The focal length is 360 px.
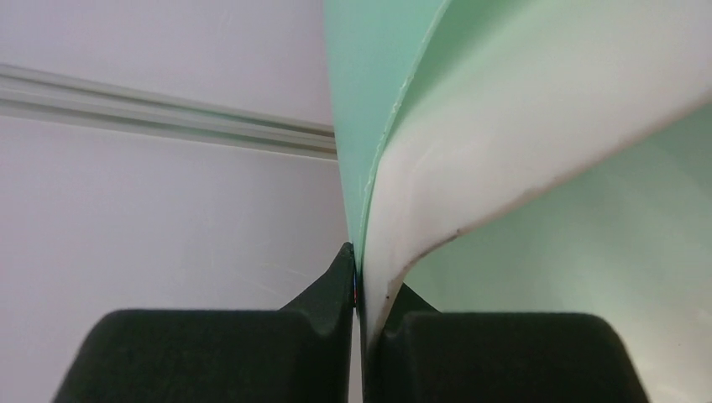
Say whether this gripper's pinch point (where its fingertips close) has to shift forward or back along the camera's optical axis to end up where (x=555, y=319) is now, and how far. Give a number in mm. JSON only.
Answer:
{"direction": "back", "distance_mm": 115}

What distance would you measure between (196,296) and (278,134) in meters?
0.204

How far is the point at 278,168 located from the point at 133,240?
167 mm

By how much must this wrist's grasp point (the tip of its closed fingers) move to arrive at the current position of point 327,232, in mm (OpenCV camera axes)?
(-37, 11, 252)

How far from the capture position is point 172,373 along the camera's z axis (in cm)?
3.1

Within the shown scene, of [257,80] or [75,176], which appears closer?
[75,176]

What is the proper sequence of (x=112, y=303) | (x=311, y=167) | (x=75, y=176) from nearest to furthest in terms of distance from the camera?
(x=112, y=303), (x=75, y=176), (x=311, y=167)

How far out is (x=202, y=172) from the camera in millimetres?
364

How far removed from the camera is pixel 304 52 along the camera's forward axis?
36.1cm

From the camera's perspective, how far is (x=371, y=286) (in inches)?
3.83

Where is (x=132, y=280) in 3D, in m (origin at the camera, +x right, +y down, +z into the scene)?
(-0.180, 0.058, 0.280)

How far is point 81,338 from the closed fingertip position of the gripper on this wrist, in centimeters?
22.7

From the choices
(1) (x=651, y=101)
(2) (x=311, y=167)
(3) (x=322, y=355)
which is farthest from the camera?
(2) (x=311, y=167)

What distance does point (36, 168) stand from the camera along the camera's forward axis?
28.9cm

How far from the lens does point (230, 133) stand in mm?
396

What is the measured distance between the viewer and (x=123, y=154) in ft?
1.090

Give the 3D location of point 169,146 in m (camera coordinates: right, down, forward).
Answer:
(-0.194, -0.059, 0.362)

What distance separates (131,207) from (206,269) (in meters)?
0.084

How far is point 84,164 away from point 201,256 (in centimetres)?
12.7

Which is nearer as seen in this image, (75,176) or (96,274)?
(96,274)

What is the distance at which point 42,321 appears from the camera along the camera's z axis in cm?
24.0

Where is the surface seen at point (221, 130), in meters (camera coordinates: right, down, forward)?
(-0.152, -0.081, 0.390)

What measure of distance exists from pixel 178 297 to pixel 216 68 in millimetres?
215

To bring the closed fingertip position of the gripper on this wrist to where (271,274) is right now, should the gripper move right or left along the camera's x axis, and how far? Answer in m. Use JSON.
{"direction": "left", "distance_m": 0.085}

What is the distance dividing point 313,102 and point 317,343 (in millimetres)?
405

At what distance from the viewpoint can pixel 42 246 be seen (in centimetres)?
26.3

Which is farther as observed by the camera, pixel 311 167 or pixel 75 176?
pixel 311 167
